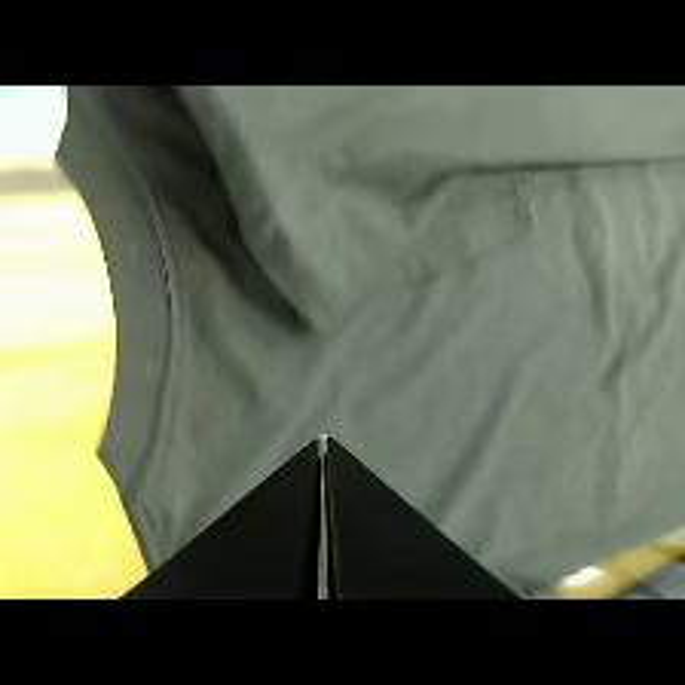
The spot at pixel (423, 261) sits 17.0 inches from the camera.
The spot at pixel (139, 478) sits 14.6 inches from the camera.
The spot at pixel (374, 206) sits 15.6 inches from the camera.
